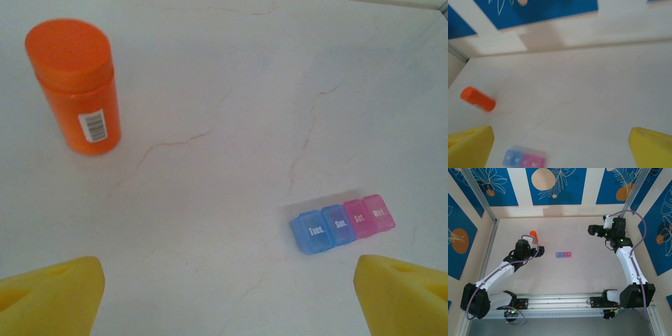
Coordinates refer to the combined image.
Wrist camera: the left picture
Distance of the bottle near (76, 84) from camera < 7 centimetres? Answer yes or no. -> no
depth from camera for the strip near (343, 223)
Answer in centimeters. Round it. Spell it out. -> twenty-eight centimetres
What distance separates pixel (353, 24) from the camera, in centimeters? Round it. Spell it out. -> fifty-one centimetres
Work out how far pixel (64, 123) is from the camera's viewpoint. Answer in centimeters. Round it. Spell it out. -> twenty-two centimetres
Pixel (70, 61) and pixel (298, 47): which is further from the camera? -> pixel (298, 47)
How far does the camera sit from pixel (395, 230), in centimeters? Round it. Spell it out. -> thirty-two centimetres
